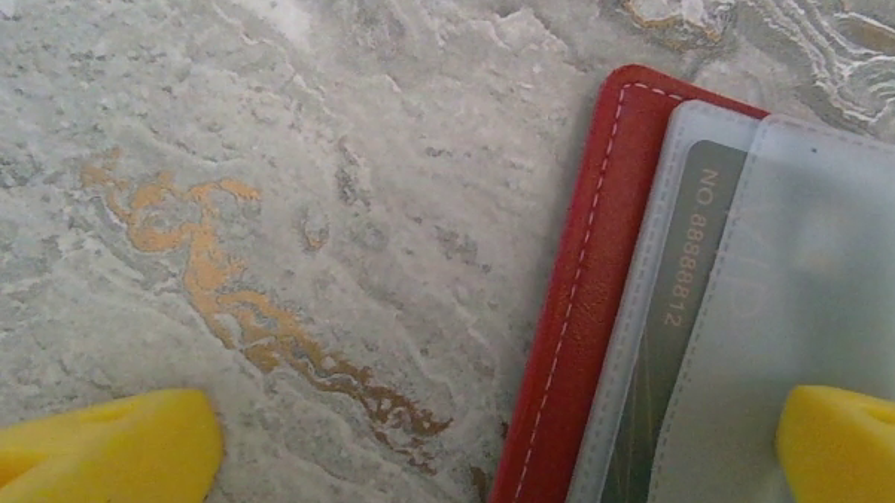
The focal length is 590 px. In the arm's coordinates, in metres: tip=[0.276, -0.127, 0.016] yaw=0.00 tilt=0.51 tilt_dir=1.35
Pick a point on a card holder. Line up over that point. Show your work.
Card holder: at (574, 334)
Going straight down, the gripper lands at: (488, 410)
Error right in the image: about 0.014 m
Error up in the image: about 0.013 m
Image right, in the arm's axes = (cos(yaw), sin(yaw)) = (cos(0.00), sin(0.00)) = (1.000, 0.000)
Image up, in the arm's axes = (-sin(yaw), cos(yaw)) = (0.000, 1.000)
Move = error right * image right + error up * image up = 0.014 * (1.000, 0.000) + 0.013 * (0.000, 1.000) = (0.014, 0.013) m
New position = tip + move = (0.276, -0.127) + (0.014, 0.013) = (0.290, -0.114) m
Distance to move = sqrt(0.014^2 + 0.013^2) = 0.019 m
Lined up before moving (within 0.02 m)? 0.019 < 0.02, so yes
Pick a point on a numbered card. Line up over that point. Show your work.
Numbered card: at (685, 274)
Going straight down, the gripper lands at: (488, 410)
Error right in the image: about 0.032 m
Error up in the image: about 0.022 m
Image right, in the arm's axes = (cos(yaw), sin(yaw)) = (cos(0.00), sin(0.00)) = (1.000, 0.000)
Image up, in the arm's axes = (-sin(yaw), cos(yaw)) = (0.000, 1.000)
Move = error right * image right + error up * image up = 0.032 * (1.000, 0.000) + 0.022 * (0.000, 1.000) = (0.032, 0.022) m
New position = tip + move = (0.276, -0.127) + (0.032, 0.022) = (0.308, -0.105) m
Distance to move = sqrt(0.032^2 + 0.022^2) = 0.039 m
Lined up before moving (within 0.02 m)? 0.039 >= 0.02, so no
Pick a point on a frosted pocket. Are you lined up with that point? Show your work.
Frosted pocket: at (834, 274)
Going straight down, the gripper lands at: (488, 410)
Error right in the image: about 0.057 m
Error up in the image: about 0.022 m
Image right, in the arm's axes = (cos(yaw), sin(yaw)) = (cos(0.00), sin(0.00)) = (1.000, 0.000)
Image up, in the arm's axes = (-sin(yaw), cos(yaw)) = (0.000, 1.000)
Move = error right * image right + error up * image up = 0.057 * (1.000, 0.000) + 0.022 * (0.000, 1.000) = (0.057, 0.022) m
New position = tip + move = (0.276, -0.127) + (0.057, 0.022) = (0.333, -0.105) m
Distance to move = sqrt(0.057^2 + 0.022^2) = 0.061 m
Lined up (within 0.02 m)? 0.061 >= 0.02, so no
